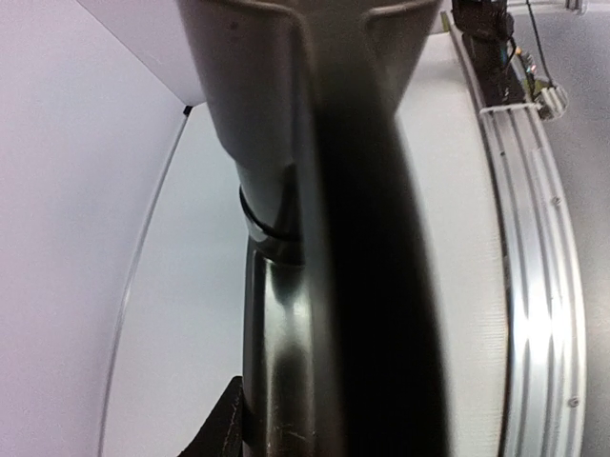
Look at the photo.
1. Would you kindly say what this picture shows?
A close-up, tilted view shows a blurry dark bar and a shiny grey cylindrical shape in front of pale panels, with a grooved metal rail on the right.
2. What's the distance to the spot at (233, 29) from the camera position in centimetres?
About 4.0 cm from the camera.
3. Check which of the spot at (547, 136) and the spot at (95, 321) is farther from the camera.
The spot at (95, 321) sits farther back.
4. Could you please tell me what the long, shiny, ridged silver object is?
It looks like a metal rail.
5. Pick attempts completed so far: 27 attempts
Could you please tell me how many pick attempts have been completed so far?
So far, 27 pick attempts have been completed.
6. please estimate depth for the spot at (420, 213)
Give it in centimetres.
Around 42.2 cm.
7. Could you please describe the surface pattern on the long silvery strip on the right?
It has straight grooves and ridges running along its length.
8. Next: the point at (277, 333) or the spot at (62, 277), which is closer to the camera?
The point at (277, 333) is in front.
